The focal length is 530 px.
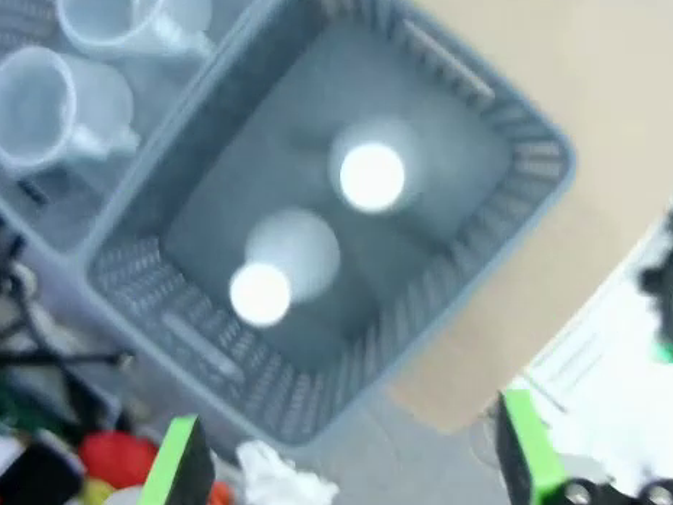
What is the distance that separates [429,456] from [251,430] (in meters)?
1.207

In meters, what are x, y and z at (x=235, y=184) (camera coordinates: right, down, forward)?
(-0.090, -0.061, 0.460)

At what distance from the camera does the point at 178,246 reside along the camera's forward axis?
1.558 ft

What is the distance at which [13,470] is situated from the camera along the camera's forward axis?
1105 millimetres

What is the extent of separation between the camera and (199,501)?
0.119 meters

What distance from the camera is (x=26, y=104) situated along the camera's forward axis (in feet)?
1.249

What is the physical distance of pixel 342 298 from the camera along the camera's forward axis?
469 mm

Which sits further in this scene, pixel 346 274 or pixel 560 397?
pixel 560 397

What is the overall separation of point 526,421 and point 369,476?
4.905 feet

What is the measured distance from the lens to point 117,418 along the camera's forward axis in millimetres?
1447

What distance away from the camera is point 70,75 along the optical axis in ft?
1.126

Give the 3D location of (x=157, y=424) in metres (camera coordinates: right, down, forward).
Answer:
(-0.542, 0.524, 1.476)

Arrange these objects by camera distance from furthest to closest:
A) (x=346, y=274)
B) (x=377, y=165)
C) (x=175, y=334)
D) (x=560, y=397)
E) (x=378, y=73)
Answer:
(x=560, y=397) > (x=346, y=274) > (x=378, y=73) > (x=175, y=334) > (x=377, y=165)

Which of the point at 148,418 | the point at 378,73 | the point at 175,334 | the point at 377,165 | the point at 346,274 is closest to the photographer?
the point at 377,165

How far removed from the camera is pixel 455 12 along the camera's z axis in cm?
41.9

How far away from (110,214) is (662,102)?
0.482m

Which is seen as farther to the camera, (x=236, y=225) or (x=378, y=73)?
(x=236, y=225)

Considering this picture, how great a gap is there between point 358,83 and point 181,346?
0.261 m

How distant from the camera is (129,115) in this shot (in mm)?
447

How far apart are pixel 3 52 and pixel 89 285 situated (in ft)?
0.817

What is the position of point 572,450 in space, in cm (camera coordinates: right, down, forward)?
(31.2, 25.5, 60.7)

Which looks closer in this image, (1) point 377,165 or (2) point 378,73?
(1) point 377,165

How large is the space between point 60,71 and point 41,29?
0.345ft
